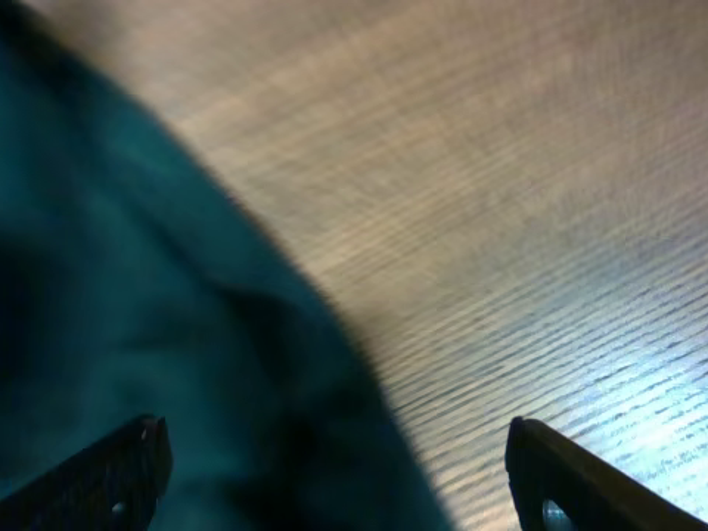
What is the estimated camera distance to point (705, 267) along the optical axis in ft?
0.421

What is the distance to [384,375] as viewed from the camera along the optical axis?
0.420ft

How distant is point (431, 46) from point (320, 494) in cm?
12.3

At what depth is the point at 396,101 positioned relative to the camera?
12.5 centimetres

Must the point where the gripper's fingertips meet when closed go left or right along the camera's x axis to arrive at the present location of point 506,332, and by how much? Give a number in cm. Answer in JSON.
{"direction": "right", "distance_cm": 4.4}

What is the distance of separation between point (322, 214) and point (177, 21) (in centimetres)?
6.3

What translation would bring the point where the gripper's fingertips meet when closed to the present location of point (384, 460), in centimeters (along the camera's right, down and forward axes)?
(1.1, 1.8, 3.4)

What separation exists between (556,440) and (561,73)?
0.093 metres

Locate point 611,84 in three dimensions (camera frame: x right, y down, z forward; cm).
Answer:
(6.7, -4.7, 12.6)

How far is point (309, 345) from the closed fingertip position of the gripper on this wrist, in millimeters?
36

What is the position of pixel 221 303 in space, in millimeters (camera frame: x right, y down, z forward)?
(-35, 10, 126)

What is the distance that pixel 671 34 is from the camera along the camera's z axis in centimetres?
12.6

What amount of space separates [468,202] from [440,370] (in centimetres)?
4.5

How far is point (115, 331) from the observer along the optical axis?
0.126 metres

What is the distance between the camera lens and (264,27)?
123mm

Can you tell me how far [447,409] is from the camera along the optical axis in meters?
0.129

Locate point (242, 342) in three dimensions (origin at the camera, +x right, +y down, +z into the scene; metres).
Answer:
(-0.030, 0.021, 0.127)

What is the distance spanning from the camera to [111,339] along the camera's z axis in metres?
0.126

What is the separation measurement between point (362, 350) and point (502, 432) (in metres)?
0.044

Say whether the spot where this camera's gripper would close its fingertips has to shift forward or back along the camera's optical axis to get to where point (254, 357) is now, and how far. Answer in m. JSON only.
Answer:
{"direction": "forward", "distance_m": 0.032}

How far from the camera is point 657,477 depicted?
0.131 metres

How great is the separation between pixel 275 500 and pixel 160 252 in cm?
7.4
